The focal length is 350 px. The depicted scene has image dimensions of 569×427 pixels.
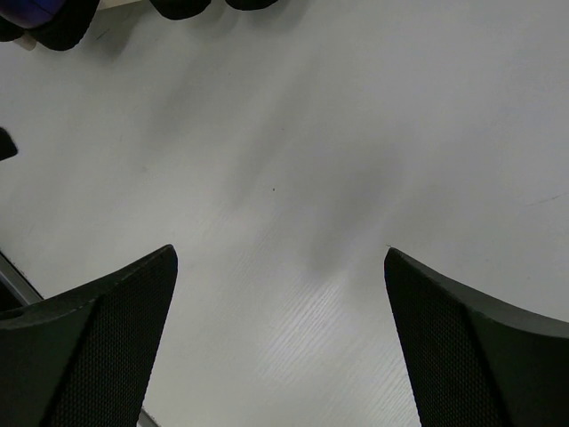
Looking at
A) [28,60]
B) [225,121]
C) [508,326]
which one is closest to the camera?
[508,326]

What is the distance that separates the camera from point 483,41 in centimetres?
35.8

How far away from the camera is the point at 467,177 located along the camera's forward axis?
34.6cm

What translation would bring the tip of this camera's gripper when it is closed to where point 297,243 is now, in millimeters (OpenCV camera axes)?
(15, 15, 228)

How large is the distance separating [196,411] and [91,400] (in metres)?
0.35

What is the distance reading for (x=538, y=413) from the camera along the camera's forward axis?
0.209 ft

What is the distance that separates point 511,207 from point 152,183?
0.40 metres

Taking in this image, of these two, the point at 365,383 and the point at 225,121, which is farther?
the point at 225,121

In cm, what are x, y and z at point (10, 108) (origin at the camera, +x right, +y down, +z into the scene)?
(-40.2, -15.3, 50.2)

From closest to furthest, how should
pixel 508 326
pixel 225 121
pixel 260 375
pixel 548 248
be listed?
pixel 508 326
pixel 548 248
pixel 260 375
pixel 225 121

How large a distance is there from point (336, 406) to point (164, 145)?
35.5 cm

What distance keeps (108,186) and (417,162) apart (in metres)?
0.38

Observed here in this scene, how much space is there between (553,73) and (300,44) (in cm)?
26.2

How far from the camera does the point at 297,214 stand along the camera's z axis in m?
0.38

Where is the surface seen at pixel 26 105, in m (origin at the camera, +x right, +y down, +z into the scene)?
(-0.373, -0.155, 0.495)

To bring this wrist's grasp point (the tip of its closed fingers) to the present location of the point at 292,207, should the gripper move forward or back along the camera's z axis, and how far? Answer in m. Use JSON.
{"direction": "forward", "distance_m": 0.235}

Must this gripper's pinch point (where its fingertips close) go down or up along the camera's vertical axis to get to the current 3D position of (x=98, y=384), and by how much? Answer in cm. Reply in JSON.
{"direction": "down", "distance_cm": 2.6}

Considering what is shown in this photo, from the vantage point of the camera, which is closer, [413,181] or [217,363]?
[413,181]

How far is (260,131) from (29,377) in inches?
14.22

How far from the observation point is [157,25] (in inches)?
17.94

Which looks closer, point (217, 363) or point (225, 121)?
point (217, 363)

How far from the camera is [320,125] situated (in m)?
0.39

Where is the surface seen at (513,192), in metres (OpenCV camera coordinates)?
(0.221, -0.020, 0.335)

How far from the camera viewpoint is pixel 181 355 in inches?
15.55

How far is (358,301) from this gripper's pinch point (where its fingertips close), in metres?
0.23

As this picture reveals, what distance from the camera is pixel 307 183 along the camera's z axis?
0.38 meters

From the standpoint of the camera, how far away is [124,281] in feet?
0.34
